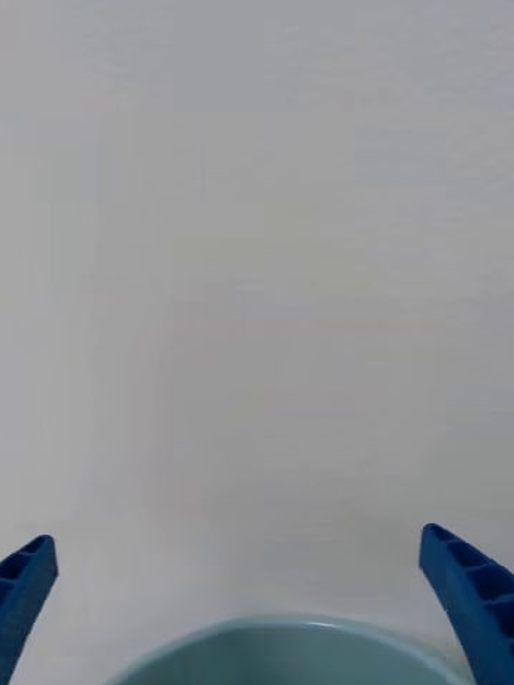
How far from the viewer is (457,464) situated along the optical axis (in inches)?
7.16

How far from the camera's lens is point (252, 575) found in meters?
0.224

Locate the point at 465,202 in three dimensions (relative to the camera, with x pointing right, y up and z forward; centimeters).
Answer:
(5.7, 3.8, 15.9)

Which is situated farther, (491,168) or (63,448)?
(63,448)

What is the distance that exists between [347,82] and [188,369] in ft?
0.341

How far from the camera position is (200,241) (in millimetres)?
185

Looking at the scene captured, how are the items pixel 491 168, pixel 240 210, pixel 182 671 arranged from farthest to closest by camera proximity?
pixel 182 671, pixel 240 210, pixel 491 168

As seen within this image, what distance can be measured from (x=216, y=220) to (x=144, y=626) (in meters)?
0.194

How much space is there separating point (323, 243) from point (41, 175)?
101mm

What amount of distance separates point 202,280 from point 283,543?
107 mm

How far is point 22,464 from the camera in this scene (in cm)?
24.4

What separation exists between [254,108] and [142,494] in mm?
152

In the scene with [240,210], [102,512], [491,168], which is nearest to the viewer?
[491,168]

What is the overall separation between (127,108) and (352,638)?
204 millimetres

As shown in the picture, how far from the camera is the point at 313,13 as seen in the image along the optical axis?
0.157 m

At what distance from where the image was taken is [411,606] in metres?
0.205

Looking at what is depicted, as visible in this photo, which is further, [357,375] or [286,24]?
[357,375]

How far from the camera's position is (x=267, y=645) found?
0.214 m

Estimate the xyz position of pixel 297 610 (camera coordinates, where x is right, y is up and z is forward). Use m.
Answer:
(0.017, -0.111, 0.223)

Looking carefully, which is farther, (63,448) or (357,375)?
(63,448)

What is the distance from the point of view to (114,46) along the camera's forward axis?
175mm

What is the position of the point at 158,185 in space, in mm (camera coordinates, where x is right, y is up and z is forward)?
(-32, 51, 184)

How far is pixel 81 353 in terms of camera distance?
214mm
